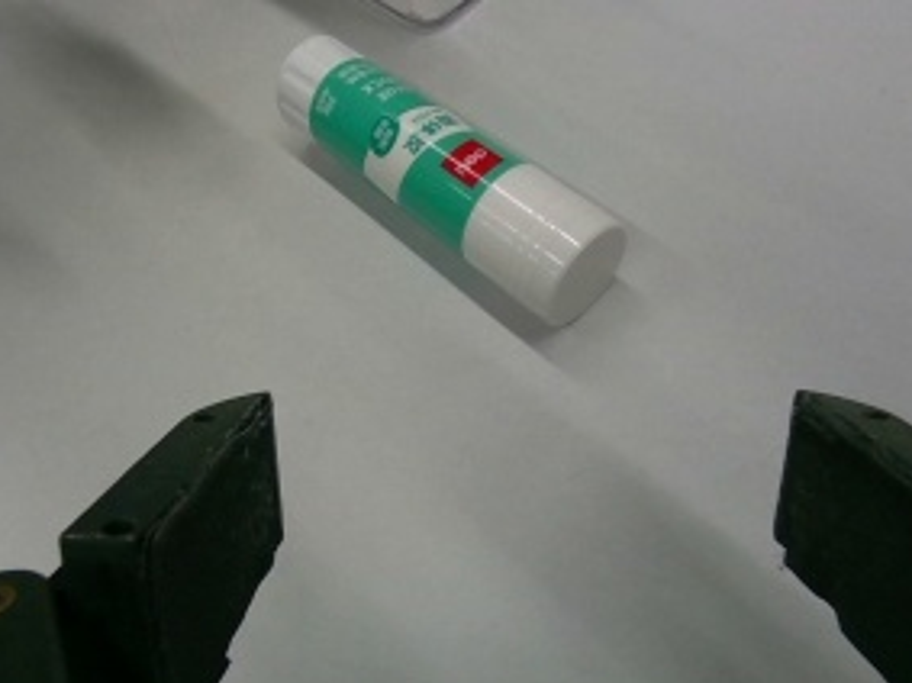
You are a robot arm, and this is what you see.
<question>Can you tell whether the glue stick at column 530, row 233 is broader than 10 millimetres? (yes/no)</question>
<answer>yes</answer>
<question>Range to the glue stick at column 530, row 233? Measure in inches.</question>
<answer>about 5.7 inches</answer>
